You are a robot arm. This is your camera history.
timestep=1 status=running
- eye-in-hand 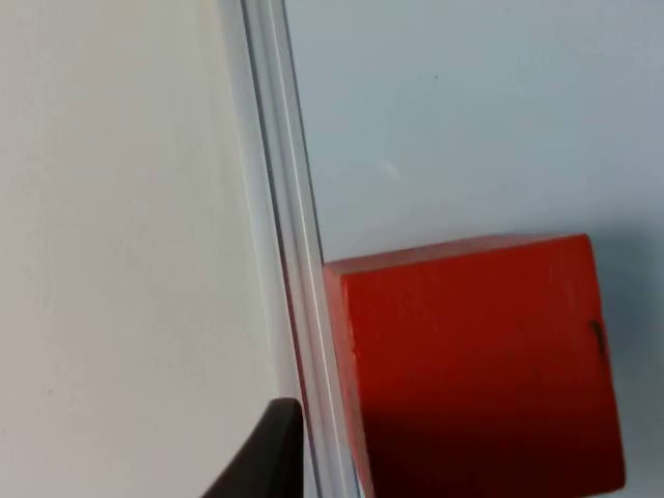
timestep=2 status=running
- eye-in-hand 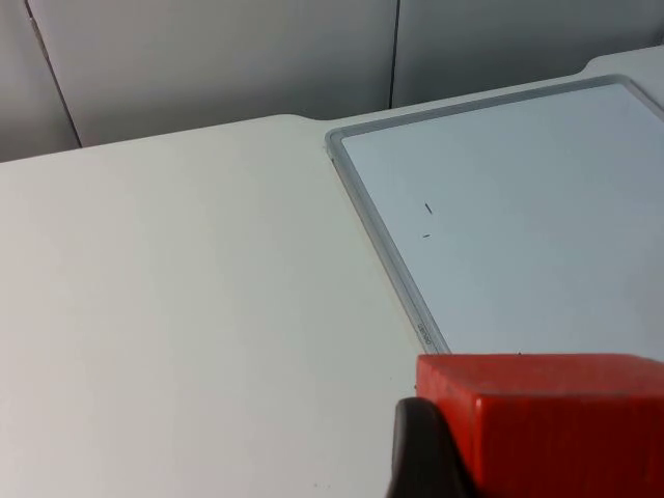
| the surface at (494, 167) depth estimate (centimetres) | 70.1 |
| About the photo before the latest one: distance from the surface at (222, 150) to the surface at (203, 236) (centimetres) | 2.6 |
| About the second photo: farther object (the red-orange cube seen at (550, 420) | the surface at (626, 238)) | surface at (626, 238) |
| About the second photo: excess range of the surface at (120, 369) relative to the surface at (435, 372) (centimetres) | 40.6 |
